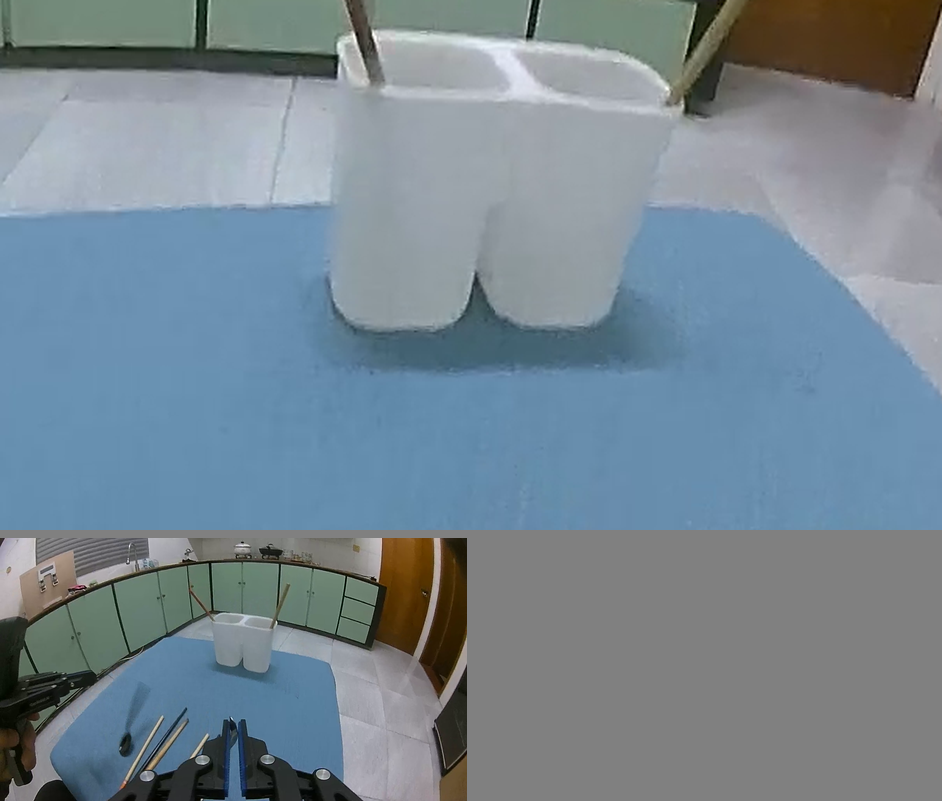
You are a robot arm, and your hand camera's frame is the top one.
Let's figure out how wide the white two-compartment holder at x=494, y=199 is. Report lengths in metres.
0.15 meters
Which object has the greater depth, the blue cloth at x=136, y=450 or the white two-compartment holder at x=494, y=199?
the white two-compartment holder
